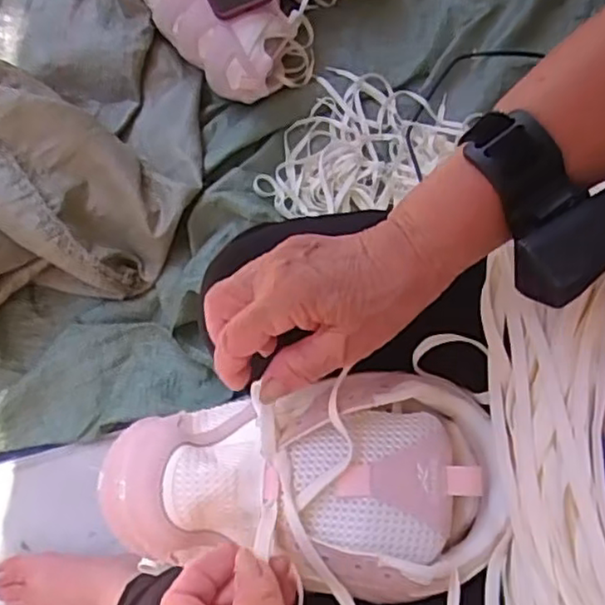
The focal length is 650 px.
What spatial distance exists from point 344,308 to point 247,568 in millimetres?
131

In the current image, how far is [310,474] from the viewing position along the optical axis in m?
0.36

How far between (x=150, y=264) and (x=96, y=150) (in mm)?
146

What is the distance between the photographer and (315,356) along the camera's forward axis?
32.4 cm

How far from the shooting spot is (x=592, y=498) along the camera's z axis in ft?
1.04

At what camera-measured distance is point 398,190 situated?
0.78 metres

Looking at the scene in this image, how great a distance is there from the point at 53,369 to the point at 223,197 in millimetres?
289

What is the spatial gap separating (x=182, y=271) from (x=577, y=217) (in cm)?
56.7

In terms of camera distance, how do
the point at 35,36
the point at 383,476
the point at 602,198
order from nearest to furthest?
the point at 602,198 < the point at 383,476 < the point at 35,36

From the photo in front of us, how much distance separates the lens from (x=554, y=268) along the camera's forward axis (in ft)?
0.96

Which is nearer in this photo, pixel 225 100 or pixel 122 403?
pixel 122 403

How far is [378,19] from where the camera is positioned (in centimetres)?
91.6

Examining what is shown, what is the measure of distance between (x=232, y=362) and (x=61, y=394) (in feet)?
1.77

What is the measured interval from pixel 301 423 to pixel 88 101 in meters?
0.67

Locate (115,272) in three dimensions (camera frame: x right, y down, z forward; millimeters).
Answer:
(-216, -36, 770)

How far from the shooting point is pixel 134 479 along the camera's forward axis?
36.2 cm

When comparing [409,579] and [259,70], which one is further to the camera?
[259,70]

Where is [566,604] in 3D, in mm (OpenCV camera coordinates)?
(132, 149, 327)

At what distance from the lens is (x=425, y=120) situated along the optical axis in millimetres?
835

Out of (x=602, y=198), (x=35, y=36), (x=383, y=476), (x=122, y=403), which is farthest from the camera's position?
(x=35, y=36)

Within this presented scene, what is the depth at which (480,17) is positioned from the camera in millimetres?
890

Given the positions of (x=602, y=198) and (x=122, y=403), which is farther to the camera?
(x=122, y=403)

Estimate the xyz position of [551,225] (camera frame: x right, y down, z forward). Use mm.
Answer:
(117, -36, 297)
